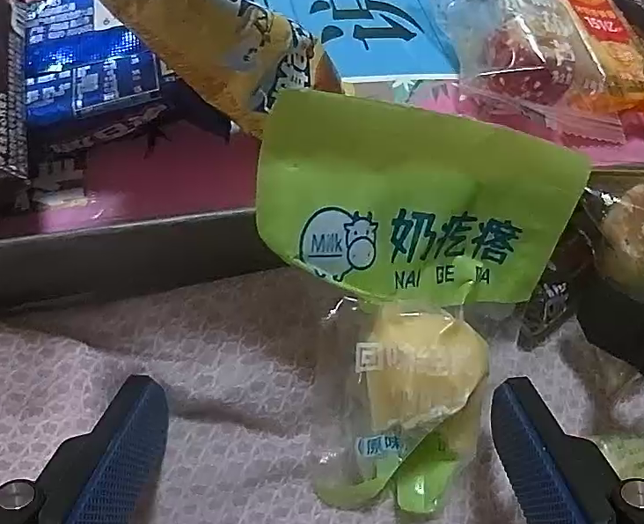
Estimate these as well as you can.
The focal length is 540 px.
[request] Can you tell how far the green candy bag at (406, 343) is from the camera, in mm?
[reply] Roughly 109 millimeters
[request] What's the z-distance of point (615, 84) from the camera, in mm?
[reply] Roughly 163 millimeters
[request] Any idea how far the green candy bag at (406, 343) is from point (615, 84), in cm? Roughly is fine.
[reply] Roughly 13 centimeters
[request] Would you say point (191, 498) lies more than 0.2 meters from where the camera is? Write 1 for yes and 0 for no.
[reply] 0
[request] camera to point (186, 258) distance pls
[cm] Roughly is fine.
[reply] Roughly 12 centimeters
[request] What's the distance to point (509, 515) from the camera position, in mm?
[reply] Roughly 121 millimeters
